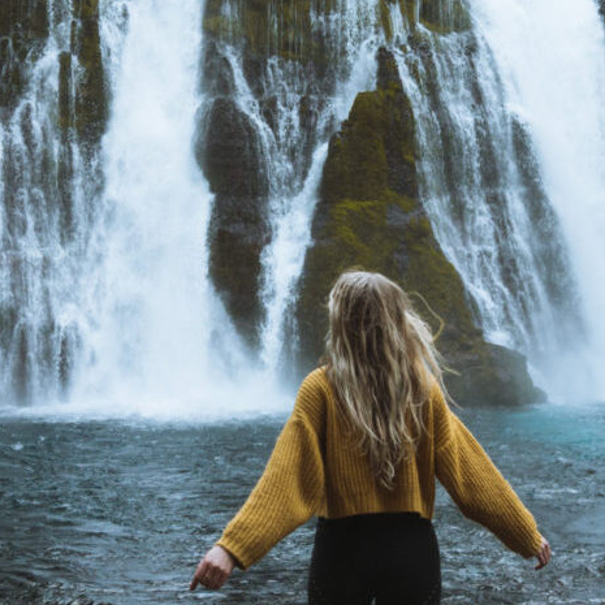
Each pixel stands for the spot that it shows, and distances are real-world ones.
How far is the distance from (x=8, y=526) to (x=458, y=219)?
1344 cm

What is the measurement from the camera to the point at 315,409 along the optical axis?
308 cm

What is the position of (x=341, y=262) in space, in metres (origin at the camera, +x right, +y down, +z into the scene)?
(0.77, -0.80, 18.45)

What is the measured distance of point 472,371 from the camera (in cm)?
1738

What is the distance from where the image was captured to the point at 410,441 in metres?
3.02

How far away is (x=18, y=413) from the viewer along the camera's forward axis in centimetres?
1638

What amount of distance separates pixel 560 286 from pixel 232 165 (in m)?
7.50

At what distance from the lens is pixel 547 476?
10511 millimetres

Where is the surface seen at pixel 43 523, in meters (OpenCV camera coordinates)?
(-2.37, 2.02, 8.91)

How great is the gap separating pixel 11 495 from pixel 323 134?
12.6m

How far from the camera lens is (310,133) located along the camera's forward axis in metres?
20.7

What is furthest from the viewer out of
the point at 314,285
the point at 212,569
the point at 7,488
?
the point at 314,285

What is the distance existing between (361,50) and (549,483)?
548 inches

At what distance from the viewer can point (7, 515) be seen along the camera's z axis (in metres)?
9.19

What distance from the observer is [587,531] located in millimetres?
8272

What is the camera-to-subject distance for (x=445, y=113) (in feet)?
67.9

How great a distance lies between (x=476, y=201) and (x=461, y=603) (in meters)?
14.7

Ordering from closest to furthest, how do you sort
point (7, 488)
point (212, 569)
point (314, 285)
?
point (212, 569)
point (7, 488)
point (314, 285)

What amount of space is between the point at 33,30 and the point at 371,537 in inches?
785

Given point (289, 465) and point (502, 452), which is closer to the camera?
point (289, 465)

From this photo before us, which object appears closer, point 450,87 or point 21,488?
point 21,488

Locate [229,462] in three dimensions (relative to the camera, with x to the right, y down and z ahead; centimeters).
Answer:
(-87, 190, 1149)

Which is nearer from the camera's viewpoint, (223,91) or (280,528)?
(280,528)
